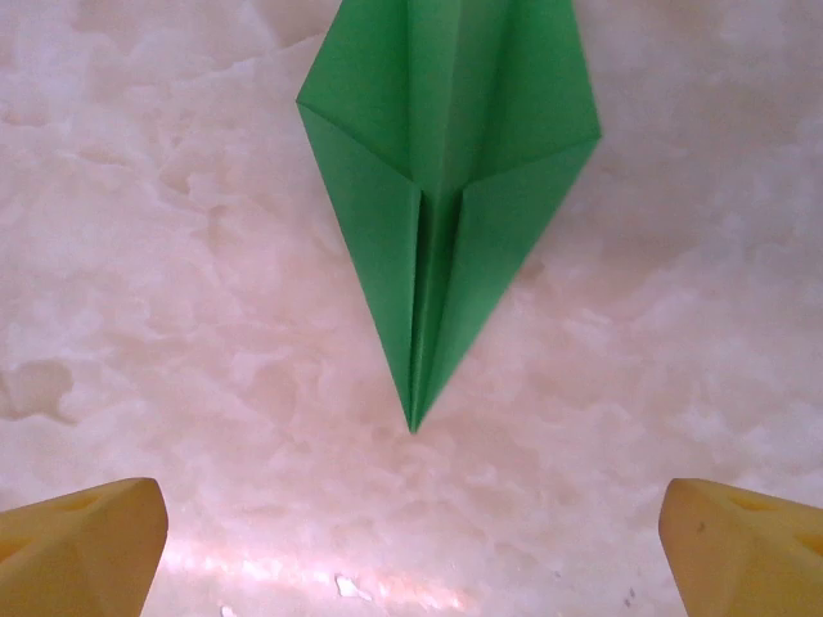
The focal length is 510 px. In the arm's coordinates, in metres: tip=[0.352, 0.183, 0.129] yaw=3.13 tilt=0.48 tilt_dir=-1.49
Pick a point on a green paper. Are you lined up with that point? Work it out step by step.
Green paper: at (450, 115)
Going straight down, the gripper lands at: (425, 408)
Gap right in the image ≈ 0.010 m
Gap up in the image ≈ 0.109 m
Image right, in the arm's axes = (cos(yaw), sin(yaw)) = (cos(3.13), sin(3.13)) = (-1.000, 0.012)
Image up, in the arm's axes = (-sin(yaw), cos(yaw)) = (-0.012, -1.000)
Move = gap right · image right + gap up · image up = 0.010 · (-1.000, 0.012) + 0.109 · (-0.012, -1.000) = (-0.011, -0.109) m
Goal = tip + move = (0.352, 0.183) + (-0.011, -0.109) = (0.341, 0.074) m
Length of the move = √((-0.011)² + (-0.109)²) = 0.110 m
Lined up (within 0.02 m)? 0.110 ≥ 0.02, so no
